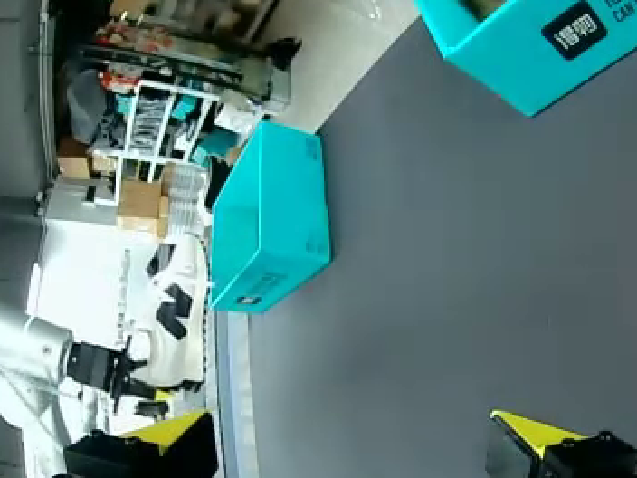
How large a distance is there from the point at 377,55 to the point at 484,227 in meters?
2.09

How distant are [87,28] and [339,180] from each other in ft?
12.57

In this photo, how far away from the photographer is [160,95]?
3.18 metres

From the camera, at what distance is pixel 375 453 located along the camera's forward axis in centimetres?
49.7

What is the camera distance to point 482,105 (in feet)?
1.40

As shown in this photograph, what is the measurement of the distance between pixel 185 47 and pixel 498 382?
140.54 inches

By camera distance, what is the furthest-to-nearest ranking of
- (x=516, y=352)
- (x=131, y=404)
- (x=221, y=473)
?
(x=131, y=404)
(x=221, y=473)
(x=516, y=352)

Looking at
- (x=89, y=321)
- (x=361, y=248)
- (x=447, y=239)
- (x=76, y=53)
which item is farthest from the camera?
(x=89, y=321)

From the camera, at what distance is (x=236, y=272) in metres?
0.98

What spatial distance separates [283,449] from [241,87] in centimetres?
308.3

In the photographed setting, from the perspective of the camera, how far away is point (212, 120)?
3712 millimetres

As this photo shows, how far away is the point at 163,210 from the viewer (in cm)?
281.1

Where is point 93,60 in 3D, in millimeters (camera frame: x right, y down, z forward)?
(-1906, -1535, 2536)

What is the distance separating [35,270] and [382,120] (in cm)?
511.6

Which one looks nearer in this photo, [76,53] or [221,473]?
[221,473]

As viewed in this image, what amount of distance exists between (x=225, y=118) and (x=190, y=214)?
3.844 feet

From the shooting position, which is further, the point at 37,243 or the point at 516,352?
the point at 37,243

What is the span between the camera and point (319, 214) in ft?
2.37

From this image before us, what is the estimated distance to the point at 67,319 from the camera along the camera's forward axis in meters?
3.98

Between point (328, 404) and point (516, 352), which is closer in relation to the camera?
point (516, 352)

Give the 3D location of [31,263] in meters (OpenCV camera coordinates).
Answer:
(-3.799, 0.196, 3.965)

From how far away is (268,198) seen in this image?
67.9cm

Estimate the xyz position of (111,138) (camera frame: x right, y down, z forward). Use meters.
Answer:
(-2.205, -1.107, 3.523)
